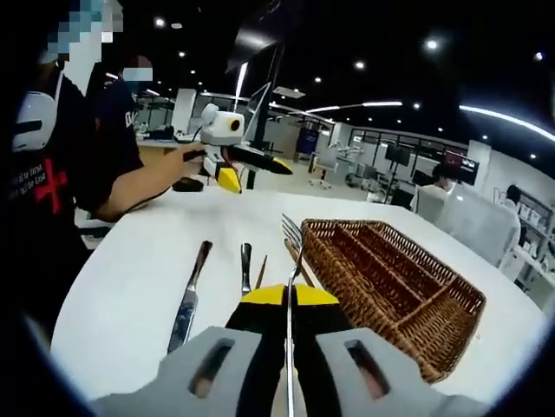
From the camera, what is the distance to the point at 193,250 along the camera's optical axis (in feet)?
0.87

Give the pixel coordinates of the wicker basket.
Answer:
(395, 291)

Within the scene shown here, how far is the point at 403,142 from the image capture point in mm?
4800

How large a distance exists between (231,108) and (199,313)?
622.6 cm

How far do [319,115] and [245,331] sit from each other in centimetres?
621.3

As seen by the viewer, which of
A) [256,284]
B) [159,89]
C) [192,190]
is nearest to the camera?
[256,284]

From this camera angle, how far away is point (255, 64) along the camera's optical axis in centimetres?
360.6

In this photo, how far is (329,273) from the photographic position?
0.797ft

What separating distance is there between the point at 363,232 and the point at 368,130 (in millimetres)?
6110

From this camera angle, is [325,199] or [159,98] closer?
[325,199]

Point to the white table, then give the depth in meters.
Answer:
[139,261], 0.196 meters

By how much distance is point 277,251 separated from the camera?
0.32m

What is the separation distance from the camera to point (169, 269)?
20.8 centimetres

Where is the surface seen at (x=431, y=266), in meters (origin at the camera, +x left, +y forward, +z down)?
(-0.309, 0.283, 0.138)

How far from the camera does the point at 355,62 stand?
2.65m

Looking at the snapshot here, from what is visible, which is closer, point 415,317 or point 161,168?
point 415,317

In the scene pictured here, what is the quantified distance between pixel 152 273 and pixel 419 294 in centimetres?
42.7

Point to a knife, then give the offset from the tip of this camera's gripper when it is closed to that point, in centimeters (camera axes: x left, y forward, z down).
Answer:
(189,300), offset (12.8, 4.6, 6.3)

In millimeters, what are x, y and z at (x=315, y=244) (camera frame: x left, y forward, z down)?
(-45, 288, 69)

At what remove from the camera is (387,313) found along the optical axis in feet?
0.66

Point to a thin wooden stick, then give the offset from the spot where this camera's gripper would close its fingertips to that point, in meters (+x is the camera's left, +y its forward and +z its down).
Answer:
[261, 274], offset (0.049, 0.129, 0.053)

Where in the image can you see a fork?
(293,239)
